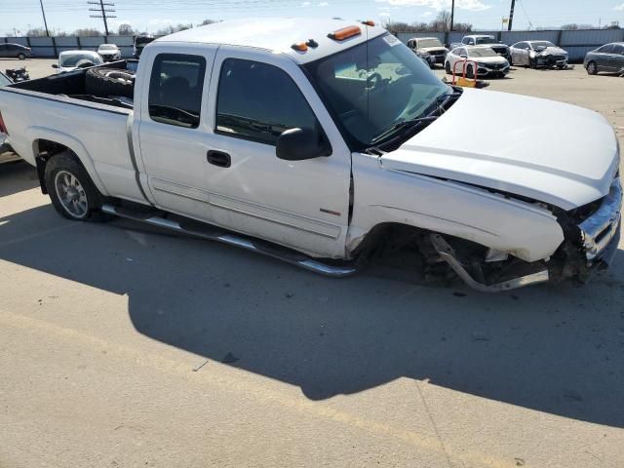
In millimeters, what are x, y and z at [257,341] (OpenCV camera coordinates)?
(-364, 725, 3447)

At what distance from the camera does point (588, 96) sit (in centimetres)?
1473

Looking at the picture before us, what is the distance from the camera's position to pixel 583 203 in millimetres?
2928

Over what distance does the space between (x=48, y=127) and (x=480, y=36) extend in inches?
1225

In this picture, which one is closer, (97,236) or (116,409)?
(116,409)

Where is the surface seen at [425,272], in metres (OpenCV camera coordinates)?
(0.86, 0.29, 3.89)

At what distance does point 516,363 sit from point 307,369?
49.9 inches

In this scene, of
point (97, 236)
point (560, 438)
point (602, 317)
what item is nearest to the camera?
point (560, 438)

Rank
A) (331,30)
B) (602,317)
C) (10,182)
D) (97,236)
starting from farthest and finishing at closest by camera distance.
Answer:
(10,182) > (97,236) > (331,30) > (602,317)

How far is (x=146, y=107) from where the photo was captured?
14.3ft

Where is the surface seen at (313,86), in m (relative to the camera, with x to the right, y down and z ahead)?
(0.01, -1.03, 3.56)

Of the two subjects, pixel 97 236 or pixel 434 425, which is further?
pixel 97 236

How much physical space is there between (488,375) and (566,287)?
1.24 m

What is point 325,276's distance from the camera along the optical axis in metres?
4.13

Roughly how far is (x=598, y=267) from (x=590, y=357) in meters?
0.60

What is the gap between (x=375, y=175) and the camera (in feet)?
11.1

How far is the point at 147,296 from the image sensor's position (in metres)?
4.07

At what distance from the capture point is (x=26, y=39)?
57.4 metres

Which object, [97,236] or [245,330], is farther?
[97,236]

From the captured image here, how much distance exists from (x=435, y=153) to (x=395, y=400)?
1547mm

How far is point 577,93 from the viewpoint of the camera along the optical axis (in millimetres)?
15648

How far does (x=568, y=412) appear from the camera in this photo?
2725 mm

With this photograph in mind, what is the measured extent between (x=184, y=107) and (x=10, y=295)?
2091 millimetres
